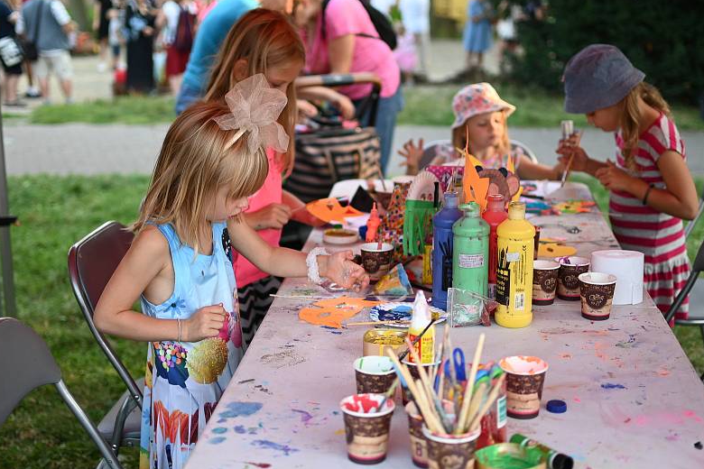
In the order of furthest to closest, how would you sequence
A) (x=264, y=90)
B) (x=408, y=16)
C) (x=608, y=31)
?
(x=408, y=16) > (x=608, y=31) > (x=264, y=90)

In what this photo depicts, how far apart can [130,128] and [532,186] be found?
7700 millimetres

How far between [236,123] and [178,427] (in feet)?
2.56

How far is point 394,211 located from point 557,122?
7873 millimetres

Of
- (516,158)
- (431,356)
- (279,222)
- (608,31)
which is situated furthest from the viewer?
(608,31)

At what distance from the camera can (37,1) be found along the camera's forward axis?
12837 millimetres

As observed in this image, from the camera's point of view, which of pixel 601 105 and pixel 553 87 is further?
pixel 553 87

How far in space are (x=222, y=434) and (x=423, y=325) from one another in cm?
44

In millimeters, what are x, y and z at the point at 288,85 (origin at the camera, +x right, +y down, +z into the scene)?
(-227, -533, 3301)

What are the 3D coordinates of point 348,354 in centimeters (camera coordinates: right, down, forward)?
(-1, 27, 211)

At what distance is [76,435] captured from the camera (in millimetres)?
3710

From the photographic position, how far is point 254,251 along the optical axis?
8.81ft

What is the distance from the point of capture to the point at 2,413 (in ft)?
6.74

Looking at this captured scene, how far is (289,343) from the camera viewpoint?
2.19m

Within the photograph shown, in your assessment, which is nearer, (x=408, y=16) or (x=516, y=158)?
(x=516, y=158)

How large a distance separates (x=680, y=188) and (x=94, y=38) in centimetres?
1929

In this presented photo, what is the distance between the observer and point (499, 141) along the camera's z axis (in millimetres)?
3981

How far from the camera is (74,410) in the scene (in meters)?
2.21

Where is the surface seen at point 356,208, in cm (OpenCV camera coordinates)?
(2, -10, 360)

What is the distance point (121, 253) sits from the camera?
2885mm

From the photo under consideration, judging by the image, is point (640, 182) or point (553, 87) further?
point (553, 87)

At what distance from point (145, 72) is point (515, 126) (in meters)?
5.97

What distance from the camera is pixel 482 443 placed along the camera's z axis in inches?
61.2
